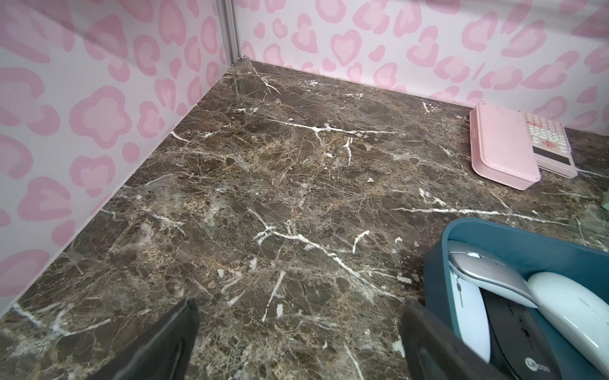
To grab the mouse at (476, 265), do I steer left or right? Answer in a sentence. To bring the tool in line with the mouse at (476, 265), nudge it right.
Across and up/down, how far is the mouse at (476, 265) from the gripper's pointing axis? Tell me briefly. You'd move 7.8in right and 3.5in down.
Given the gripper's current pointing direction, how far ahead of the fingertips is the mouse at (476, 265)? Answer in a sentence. The approach depth from the fingertips to the mouse at (476, 265) is about 4.4in.
